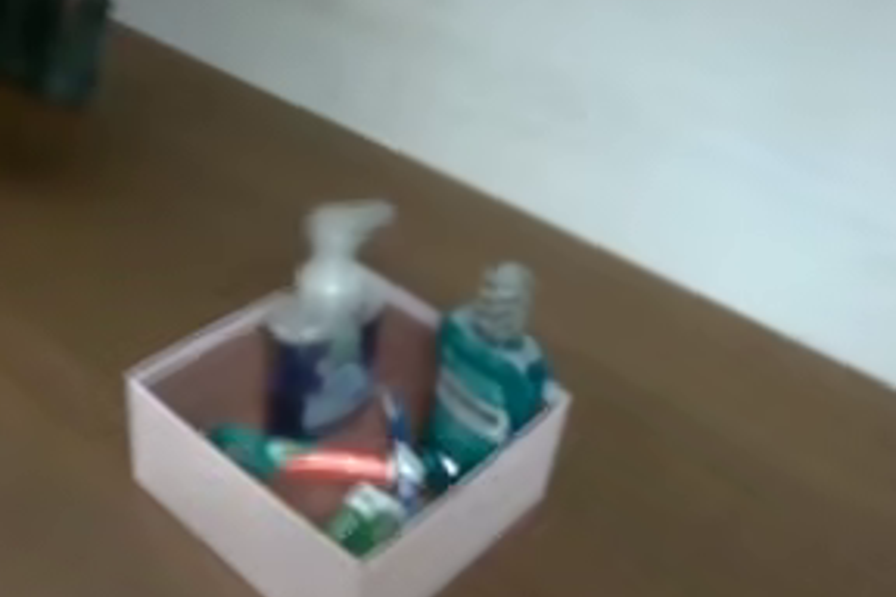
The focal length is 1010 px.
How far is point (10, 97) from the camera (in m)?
1.050
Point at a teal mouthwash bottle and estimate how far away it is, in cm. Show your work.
Location: (493, 387)
Edges: (439, 363), (550, 377)
Span in pixels = √((550 - 439)² + (377 - 363)²) = 112 px
True span ≈ 6.8 cm
Depth = focal length × true span / span in pixels = 1010 × 6.8 / 112 = 61.3 cm
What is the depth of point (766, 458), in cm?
73.6
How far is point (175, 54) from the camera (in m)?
1.176
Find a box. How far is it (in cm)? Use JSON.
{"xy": [346, 595], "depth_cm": 52.4}
